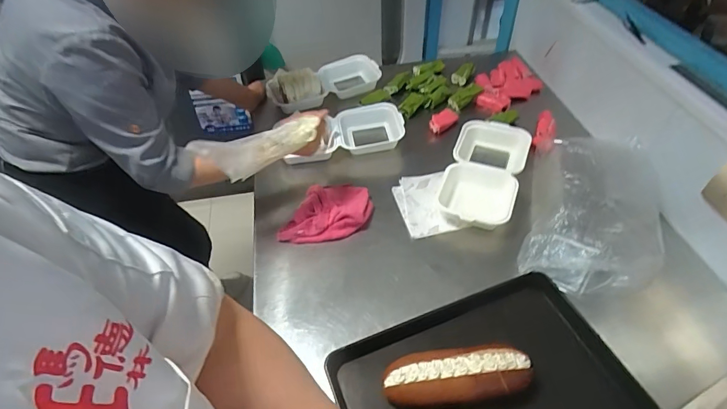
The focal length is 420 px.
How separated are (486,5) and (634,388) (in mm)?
2255

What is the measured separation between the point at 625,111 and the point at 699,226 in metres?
0.343

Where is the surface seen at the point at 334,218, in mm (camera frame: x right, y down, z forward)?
(-54, 27, 773)

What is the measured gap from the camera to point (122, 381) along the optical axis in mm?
193

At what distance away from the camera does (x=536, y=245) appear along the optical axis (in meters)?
0.716

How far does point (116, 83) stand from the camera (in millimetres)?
597

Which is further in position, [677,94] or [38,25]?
[677,94]

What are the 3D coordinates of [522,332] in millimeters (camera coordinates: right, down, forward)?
(240, 193, 631)

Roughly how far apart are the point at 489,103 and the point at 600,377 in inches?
24.95

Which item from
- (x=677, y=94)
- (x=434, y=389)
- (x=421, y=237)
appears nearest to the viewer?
(x=434, y=389)

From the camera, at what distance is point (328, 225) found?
30.45 inches

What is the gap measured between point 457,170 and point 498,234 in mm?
161

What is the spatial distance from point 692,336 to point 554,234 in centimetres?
28.9

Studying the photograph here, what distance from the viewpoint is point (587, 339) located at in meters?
0.608

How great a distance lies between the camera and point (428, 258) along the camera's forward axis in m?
0.753

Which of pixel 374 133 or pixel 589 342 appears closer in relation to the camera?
pixel 589 342

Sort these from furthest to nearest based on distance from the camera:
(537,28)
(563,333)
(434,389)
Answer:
1. (537,28)
2. (563,333)
3. (434,389)

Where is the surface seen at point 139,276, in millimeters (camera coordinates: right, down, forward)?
(-135, 44, 253)

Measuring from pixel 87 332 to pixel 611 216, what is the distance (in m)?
0.763

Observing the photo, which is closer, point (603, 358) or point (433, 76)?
point (603, 358)

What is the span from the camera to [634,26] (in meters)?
0.848

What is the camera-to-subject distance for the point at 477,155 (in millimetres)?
917

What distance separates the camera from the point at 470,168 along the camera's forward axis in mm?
848
